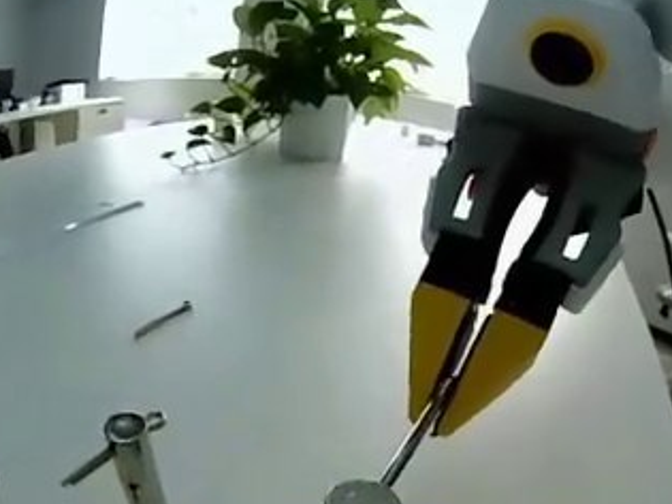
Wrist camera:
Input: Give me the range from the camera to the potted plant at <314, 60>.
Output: 757 millimeters
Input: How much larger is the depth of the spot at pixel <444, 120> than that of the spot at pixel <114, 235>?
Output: 1944 millimeters
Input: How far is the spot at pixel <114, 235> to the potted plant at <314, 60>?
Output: 503 millimeters
